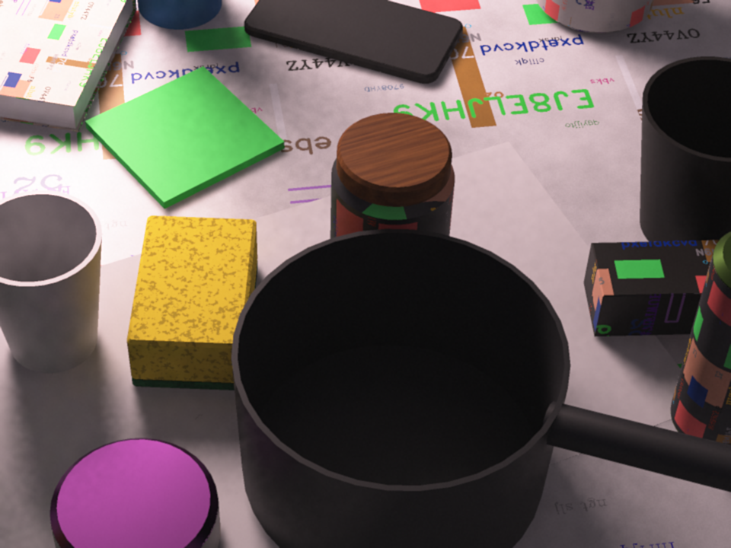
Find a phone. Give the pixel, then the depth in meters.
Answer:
[361, 33], 1.098 meters

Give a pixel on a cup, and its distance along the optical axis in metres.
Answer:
(59, 304), 0.848 metres

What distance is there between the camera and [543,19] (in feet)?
3.70

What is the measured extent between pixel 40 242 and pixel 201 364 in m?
0.12

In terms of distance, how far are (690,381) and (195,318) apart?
0.27m

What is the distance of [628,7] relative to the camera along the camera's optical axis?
1099 mm

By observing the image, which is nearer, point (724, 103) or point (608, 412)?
point (608, 412)

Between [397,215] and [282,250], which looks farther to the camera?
[282,250]

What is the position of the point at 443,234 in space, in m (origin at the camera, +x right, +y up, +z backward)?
(0.042, 0.021, -0.849)

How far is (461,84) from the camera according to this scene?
3.537ft

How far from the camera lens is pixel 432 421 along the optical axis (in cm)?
87.9

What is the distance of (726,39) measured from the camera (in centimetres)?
111.8

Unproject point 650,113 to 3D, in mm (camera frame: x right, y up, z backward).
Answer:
(171, 96, -947)

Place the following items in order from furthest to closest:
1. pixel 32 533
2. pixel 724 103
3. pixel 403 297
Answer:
pixel 724 103
pixel 403 297
pixel 32 533

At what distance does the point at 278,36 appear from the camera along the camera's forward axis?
1.09 meters

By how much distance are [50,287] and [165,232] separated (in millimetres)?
105

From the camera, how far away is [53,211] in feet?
2.89

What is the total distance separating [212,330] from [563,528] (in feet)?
0.72

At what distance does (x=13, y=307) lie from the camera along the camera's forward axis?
84.8 centimetres
